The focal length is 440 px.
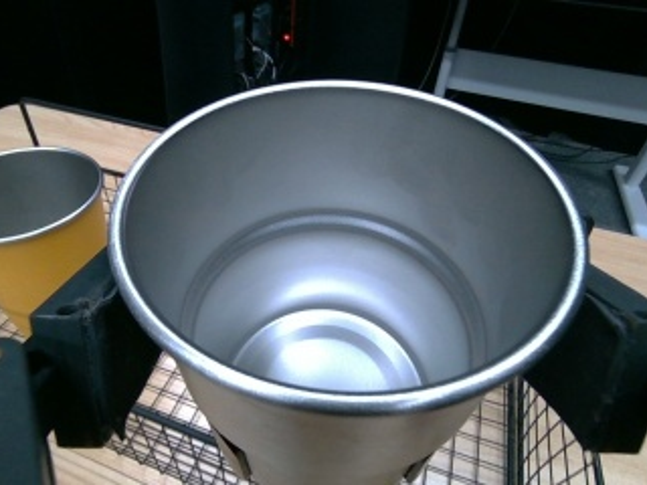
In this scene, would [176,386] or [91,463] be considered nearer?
[91,463]

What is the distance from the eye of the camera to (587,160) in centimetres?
180.1

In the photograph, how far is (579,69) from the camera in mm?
1493

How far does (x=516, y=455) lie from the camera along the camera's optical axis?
9.70 inches

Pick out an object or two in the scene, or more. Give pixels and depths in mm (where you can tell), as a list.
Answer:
- yellow cup (19, 237)
- steel cup (350, 294): 121 mm

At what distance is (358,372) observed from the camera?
0.369 ft

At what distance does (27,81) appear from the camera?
106.5cm

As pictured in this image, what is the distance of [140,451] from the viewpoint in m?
0.232

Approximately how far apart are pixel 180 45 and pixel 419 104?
154.0cm

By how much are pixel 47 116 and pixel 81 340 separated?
57.3cm

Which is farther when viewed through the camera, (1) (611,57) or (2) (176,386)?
(1) (611,57)

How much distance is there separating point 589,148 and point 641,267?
1765 millimetres

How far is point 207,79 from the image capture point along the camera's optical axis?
1.470 metres

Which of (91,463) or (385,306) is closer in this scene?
(385,306)

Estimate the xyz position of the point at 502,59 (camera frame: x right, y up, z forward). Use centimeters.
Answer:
(61.3, 63.1, 154.9)

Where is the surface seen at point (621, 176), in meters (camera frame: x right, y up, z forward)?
(1.076, 0.238, 1.656)

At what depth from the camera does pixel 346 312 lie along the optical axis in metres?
0.123

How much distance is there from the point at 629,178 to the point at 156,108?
66.08 inches
